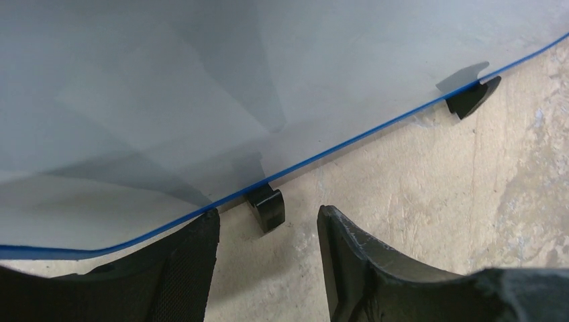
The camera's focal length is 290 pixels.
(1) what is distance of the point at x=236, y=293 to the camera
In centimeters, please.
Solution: 15.7 cm
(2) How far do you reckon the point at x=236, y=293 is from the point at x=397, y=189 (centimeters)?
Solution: 11.7 cm
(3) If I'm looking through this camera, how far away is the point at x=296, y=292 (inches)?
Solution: 6.6 in
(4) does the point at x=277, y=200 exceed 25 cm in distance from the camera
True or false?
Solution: false
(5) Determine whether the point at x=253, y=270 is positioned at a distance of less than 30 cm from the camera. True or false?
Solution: true
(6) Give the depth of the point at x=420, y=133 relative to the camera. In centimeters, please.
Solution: 19.2 cm
